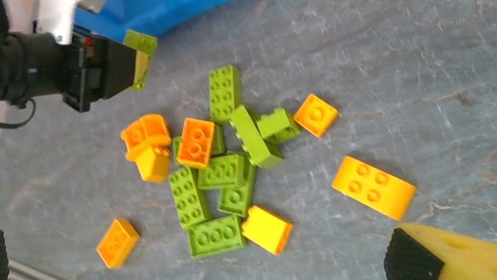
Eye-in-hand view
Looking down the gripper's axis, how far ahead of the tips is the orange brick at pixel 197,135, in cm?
About 29.5 centimeters
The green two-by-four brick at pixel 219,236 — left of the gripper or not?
No
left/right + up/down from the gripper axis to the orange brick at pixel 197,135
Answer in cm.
0.3 centimeters right; 15.4 centimeters down
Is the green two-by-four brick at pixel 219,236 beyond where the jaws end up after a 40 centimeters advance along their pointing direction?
No
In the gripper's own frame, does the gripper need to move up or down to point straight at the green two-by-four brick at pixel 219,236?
Down
